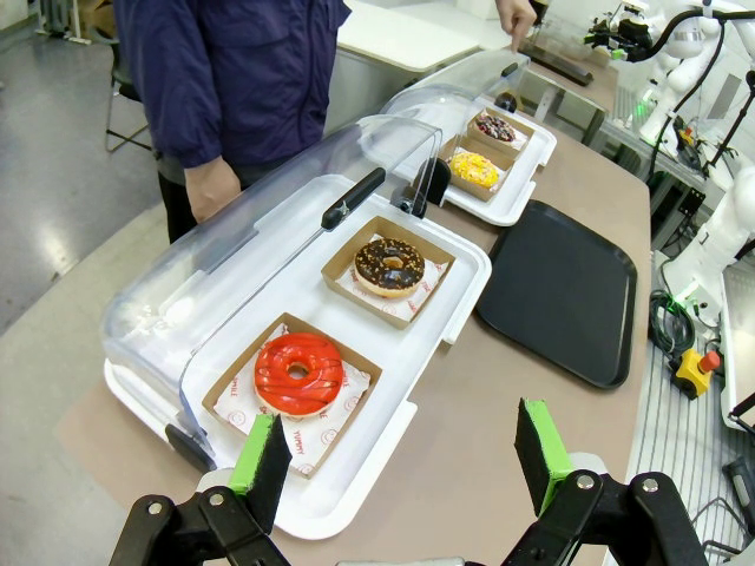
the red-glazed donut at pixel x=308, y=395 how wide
I'd say 9.1 cm.

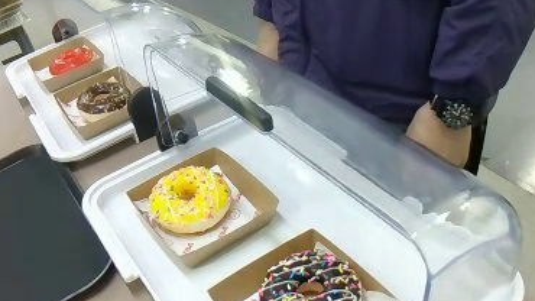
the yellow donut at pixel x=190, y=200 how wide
I'd say 9.1 cm.

